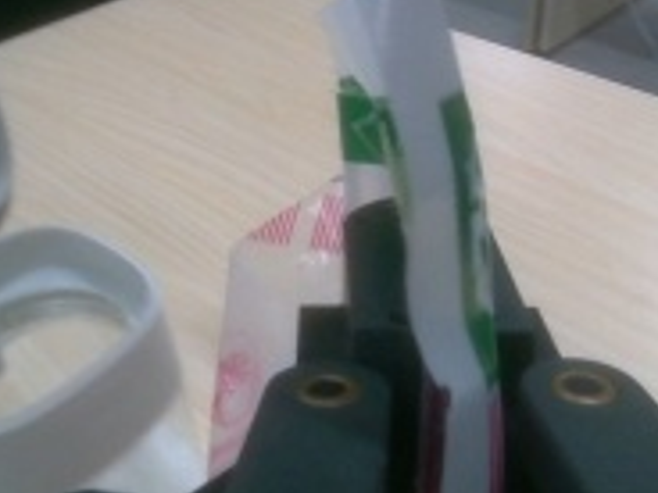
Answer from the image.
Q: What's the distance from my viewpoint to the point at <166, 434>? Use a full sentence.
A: Measured from the camera, the point at <166, 434> is 0.248 m away.
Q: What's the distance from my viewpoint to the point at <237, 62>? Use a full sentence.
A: Measured from the camera, the point at <237, 62> is 0.570 m away.
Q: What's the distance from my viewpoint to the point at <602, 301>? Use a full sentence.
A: Measured from the camera, the point at <602, 301> is 0.367 m away.
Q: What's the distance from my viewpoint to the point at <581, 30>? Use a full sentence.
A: Measured from the camera, the point at <581, 30> is 2.058 m away.
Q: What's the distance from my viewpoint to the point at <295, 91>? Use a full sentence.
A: Measured from the camera, the point at <295, 91> is 0.533 m away.
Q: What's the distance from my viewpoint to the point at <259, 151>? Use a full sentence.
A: Measured from the camera, the point at <259, 151> is 0.478 m away.
